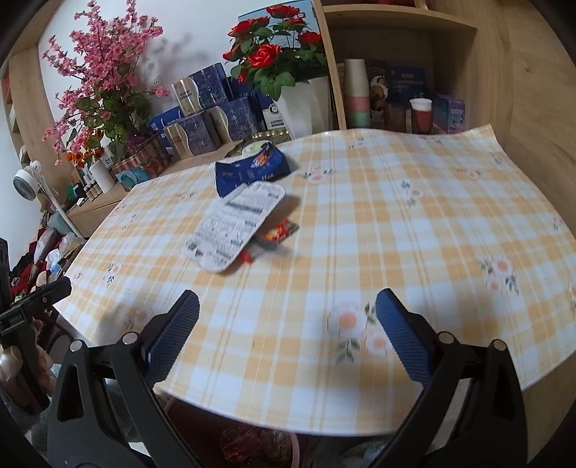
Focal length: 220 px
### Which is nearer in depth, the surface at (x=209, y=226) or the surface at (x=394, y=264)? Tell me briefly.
the surface at (x=394, y=264)

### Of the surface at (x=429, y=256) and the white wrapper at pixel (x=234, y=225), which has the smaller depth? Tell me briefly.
That would be the surface at (x=429, y=256).

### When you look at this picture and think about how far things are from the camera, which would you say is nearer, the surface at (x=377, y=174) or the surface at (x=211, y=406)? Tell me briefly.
The surface at (x=211, y=406), I think.

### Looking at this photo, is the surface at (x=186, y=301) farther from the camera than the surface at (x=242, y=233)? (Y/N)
N

